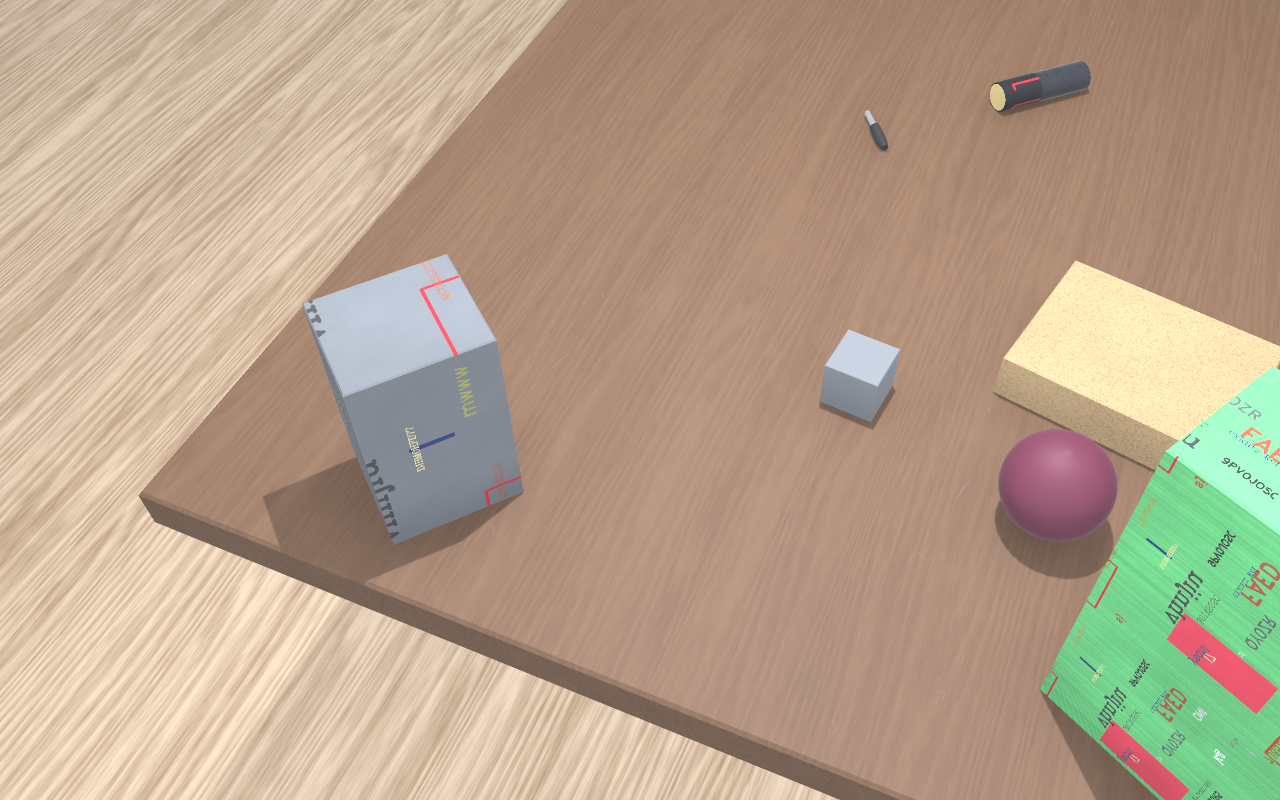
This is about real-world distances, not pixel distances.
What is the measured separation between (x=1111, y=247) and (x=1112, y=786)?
36.0 centimetres

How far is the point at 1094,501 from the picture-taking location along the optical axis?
557mm

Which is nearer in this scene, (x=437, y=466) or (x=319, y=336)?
(x=319, y=336)

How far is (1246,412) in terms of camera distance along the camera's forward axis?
411 mm

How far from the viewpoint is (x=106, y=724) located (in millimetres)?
1368

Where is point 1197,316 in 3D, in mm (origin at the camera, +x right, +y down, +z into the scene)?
(315, -47, 653)

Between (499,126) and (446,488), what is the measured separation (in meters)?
0.342

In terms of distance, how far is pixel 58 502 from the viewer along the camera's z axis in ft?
5.180

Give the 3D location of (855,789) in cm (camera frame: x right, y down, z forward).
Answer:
(9.8, 17.7, 52.5)

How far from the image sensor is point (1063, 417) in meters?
0.639

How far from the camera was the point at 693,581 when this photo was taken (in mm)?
586

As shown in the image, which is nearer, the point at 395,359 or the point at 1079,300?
the point at 395,359

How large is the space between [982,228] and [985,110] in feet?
0.421

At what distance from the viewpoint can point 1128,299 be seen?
26.12 inches

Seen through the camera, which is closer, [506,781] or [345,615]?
[506,781]

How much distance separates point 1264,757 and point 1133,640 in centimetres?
6.1

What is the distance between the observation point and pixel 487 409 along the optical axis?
563mm

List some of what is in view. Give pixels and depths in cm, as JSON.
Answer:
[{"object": "box", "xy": [419, 395], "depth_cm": 53.4}]
